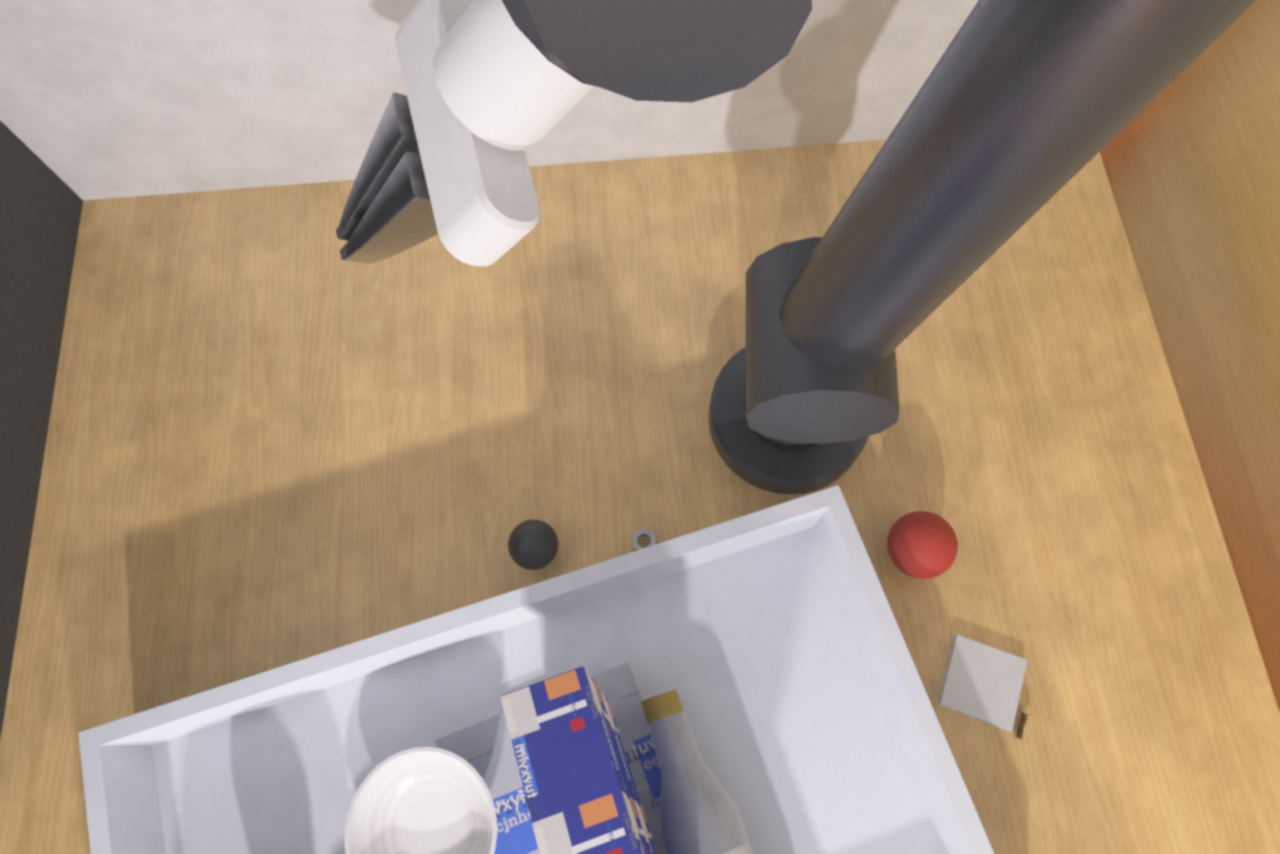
Operator: How far is it from the tile @ <982, 682> over to the surface at <182, 604>? Give it in centimeters. Tell me briefly.
Robot: 67.3 cm
Operator: In terms of distance to the camera, which is greater: the surface at <988, 4> or the ball @ <533, 544>? Tell me briefly.
Robot: The ball @ <533, 544>, I'd say.
Operator: Looking at this photo, is the surface at <572, 146> or the surface at <182, 604> farther from where the picture was taken? Tell me briefly.
Robot: The surface at <572, 146>, it's more distant.
Operator: The surface at <1096, 1>: less than 50 cm from camera? True or false?
Robot: true
Operator: Distance of the surface at <928, 563> from the lens? Give it in centimeters. Tell me briefly.
Robot: Estimated at 70.4 cm.
Operator: the depth at the bolt @ <1022, 721>? Give it in centimeters. Tell me briefly.
Robot: Around 70.2 cm.
Operator: State how much farther from the camera the surface at <146, 828> is than the surface at <1126, 40>. Give it in centimeters. Tell me briefly.
Robot: Estimated 34.9 cm.
Operator: Distance of the tile @ <982, 682> from camera < 100 cm? True or false?
Robot: true
